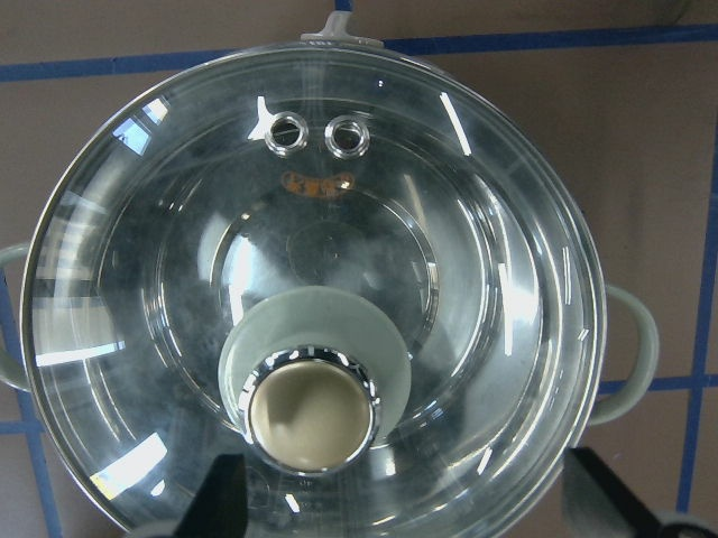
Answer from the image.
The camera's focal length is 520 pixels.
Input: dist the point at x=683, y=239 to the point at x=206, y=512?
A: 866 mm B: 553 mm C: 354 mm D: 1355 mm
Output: C
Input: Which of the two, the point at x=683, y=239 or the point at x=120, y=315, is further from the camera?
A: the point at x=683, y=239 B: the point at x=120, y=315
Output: A
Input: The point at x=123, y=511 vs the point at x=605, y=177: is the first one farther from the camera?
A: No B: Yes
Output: A
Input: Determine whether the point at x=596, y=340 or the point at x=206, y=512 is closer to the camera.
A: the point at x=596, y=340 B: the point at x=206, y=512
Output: B
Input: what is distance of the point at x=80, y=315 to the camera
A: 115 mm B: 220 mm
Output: B
